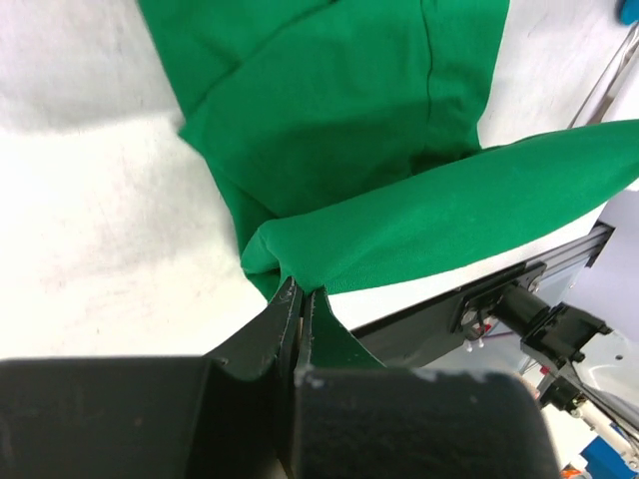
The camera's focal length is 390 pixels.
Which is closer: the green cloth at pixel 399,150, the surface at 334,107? surface at 334,107
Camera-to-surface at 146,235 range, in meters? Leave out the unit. 0.234
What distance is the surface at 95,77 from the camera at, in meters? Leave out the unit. 0.178
